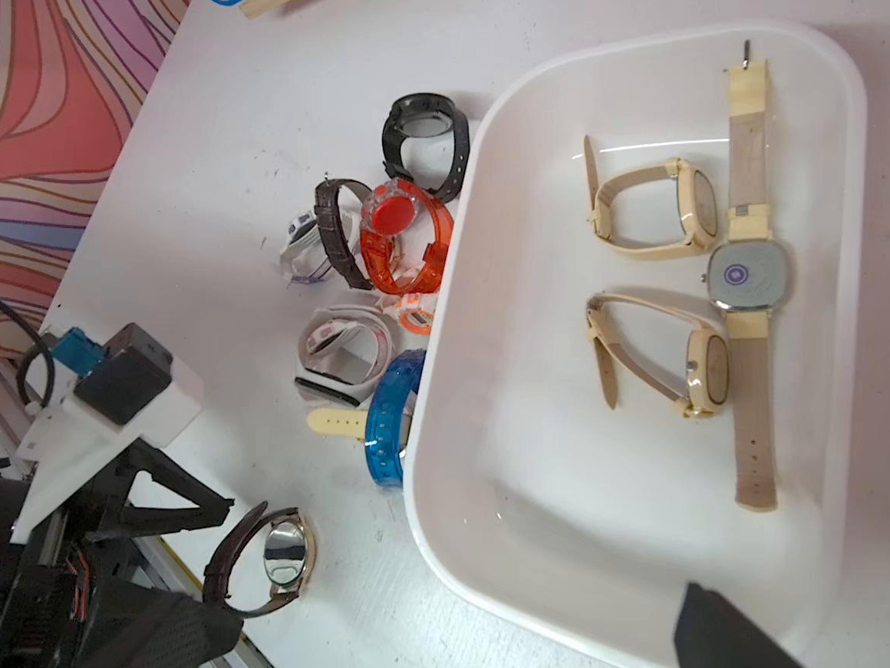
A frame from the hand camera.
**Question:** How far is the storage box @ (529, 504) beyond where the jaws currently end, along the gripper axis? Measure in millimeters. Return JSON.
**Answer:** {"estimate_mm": 143}

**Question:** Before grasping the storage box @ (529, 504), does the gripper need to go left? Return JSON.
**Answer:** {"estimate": false}

